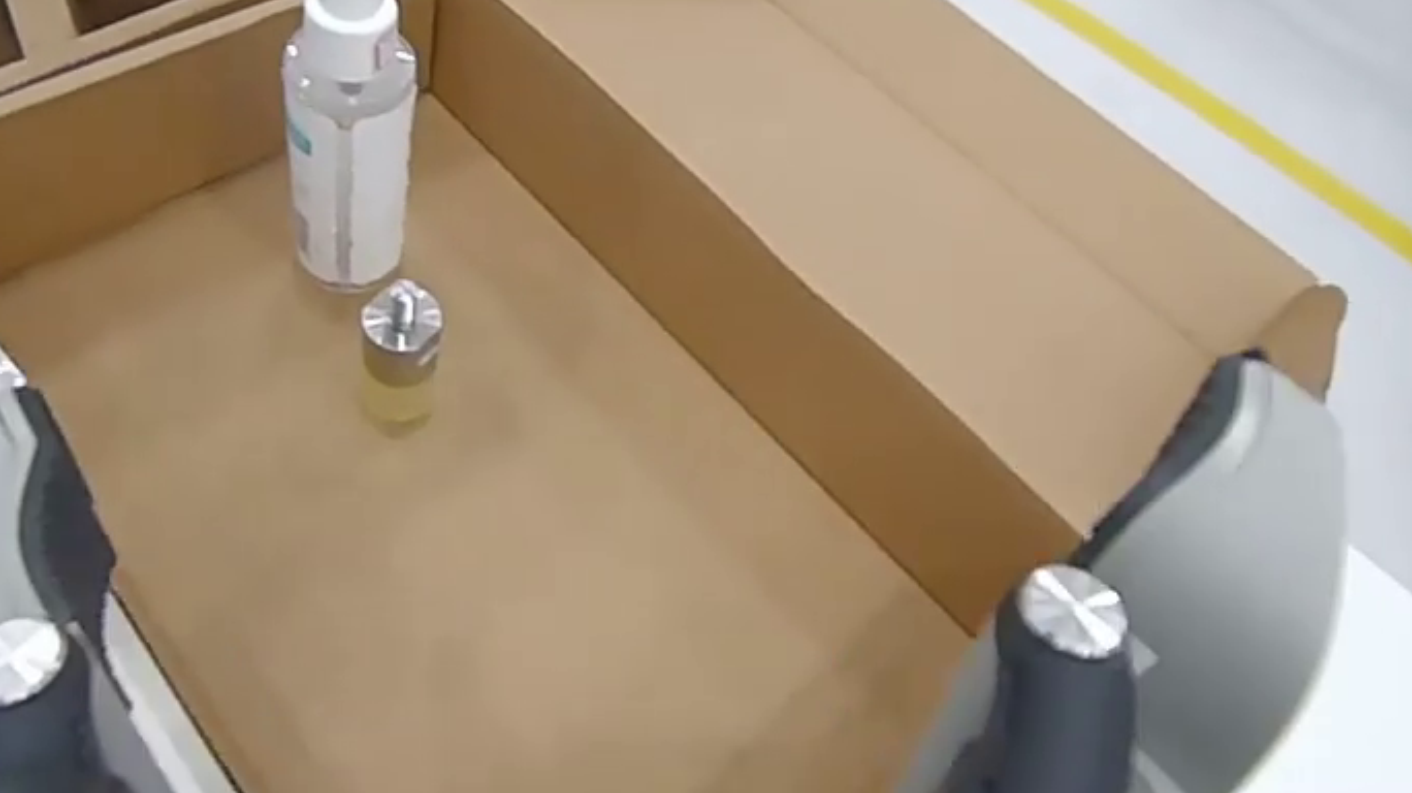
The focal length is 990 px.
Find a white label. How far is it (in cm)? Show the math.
Position in the image: (349, 176)
Edges: (292, 189), (405, 189)
Size in pixels = 405 − 292 = 113 px
Physical size ≈ 3.8 cm
Distance from the camera = focal length × physical size / size in pixels = 990 × 3.8 / 113 = 33.3 cm
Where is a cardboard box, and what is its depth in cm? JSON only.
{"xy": [818, 312], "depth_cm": 32.7}
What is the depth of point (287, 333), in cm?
35.5
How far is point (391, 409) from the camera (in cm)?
33.2
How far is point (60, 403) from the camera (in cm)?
32.3
